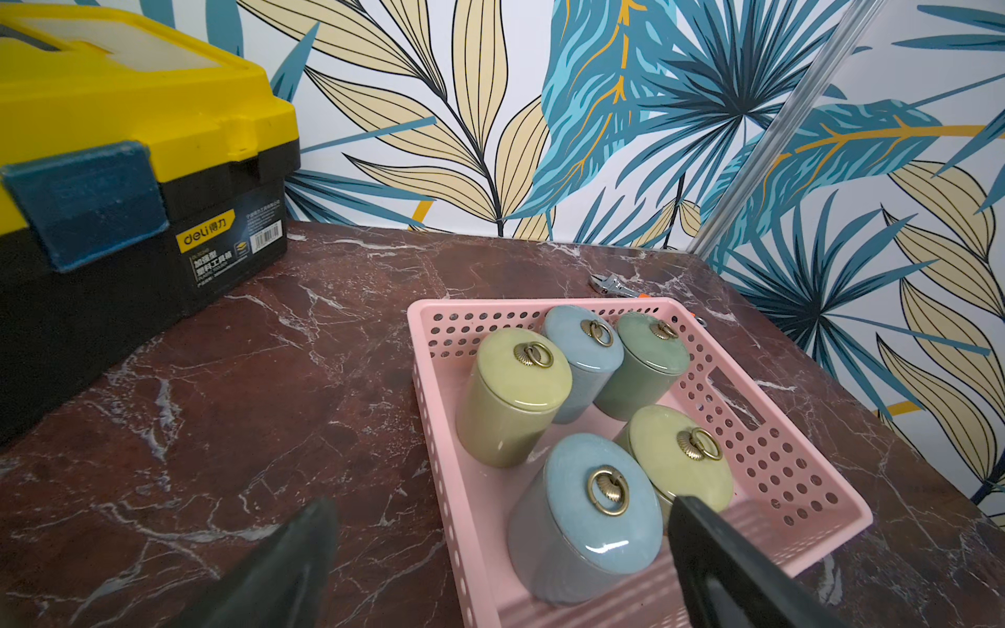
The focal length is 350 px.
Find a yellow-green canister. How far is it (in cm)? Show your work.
Location: (518, 389)
Endpoints: (467, 383), (554, 413)
Size in pixels = sqrt((554 - 467)^2 + (413 - 383)^2) = 92 px
Physical size: about 7.0 cm
Distance from the camera = focal length * physical size / size in pixels = 350 * 7.0 / 92 = 26.6 cm
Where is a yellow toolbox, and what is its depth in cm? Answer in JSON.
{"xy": [152, 145], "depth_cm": 22.2}
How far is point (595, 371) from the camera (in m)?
0.307
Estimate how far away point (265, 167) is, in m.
0.316
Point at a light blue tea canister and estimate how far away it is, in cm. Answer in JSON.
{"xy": [584, 535], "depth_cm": 19.8}
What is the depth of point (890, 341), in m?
0.587
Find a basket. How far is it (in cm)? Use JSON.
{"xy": [797, 508], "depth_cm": 32.6}
